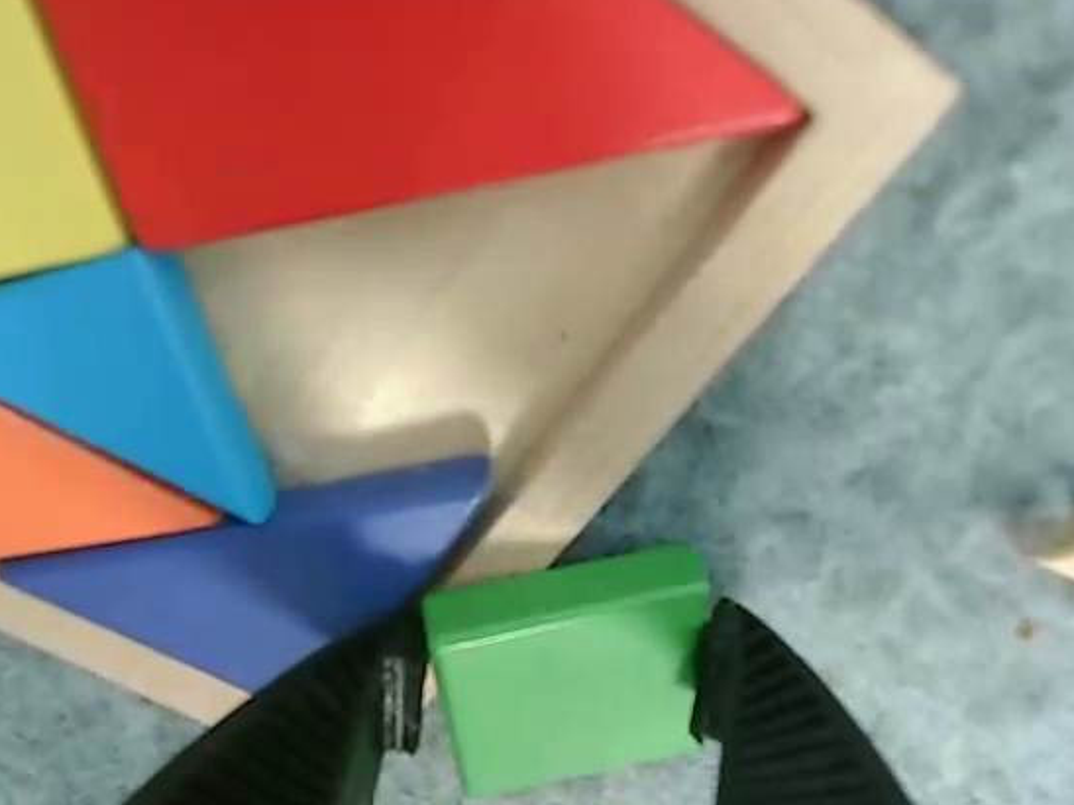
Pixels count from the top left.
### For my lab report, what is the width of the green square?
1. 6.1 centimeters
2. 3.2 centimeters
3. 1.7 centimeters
2

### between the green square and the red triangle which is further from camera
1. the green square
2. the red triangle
1

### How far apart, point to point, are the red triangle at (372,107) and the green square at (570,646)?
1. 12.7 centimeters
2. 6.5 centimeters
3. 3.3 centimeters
2

